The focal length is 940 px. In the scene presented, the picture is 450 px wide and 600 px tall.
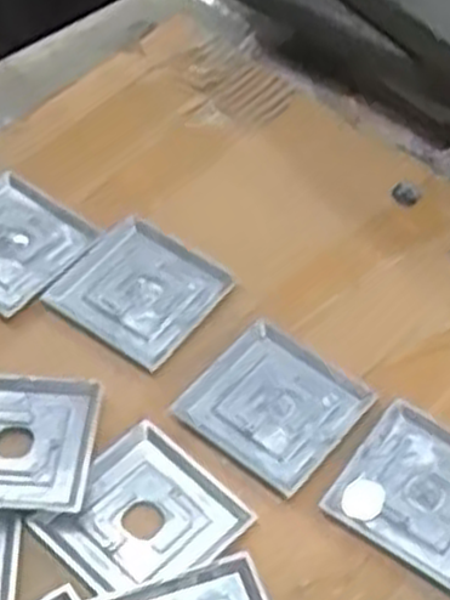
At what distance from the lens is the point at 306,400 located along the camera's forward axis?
1.815ft

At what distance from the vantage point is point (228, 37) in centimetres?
74.9

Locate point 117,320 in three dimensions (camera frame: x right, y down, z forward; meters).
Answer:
(-0.066, 0.014, 0.588)

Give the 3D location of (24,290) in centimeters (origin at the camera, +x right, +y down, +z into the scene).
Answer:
(-12.5, -0.4, 60.2)

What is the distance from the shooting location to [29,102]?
708 millimetres

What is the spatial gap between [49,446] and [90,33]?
35.8 cm

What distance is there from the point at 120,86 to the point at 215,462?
1.035 ft

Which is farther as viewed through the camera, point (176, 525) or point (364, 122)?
point (364, 122)

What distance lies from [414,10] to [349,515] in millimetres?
330

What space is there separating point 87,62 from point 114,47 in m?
0.024

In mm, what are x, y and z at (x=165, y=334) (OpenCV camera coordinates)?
(-36, 22, 583)

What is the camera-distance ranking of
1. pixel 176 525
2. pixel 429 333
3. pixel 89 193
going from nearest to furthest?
pixel 176 525 → pixel 429 333 → pixel 89 193

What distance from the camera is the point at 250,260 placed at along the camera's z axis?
623mm

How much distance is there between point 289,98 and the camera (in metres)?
0.719

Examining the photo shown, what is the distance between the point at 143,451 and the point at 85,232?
0.560 ft

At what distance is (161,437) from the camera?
53.4 centimetres

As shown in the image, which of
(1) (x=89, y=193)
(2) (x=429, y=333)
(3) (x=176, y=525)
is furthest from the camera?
(1) (x=89, y=193)

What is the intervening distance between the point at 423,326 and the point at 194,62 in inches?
10.93

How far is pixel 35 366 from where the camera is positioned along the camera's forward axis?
57.2 centimetres

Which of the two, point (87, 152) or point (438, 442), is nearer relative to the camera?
point (438, 442)

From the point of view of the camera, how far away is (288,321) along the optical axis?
59.4 centimetres

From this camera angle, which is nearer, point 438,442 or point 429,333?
point 438,442

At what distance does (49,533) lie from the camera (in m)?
0.500
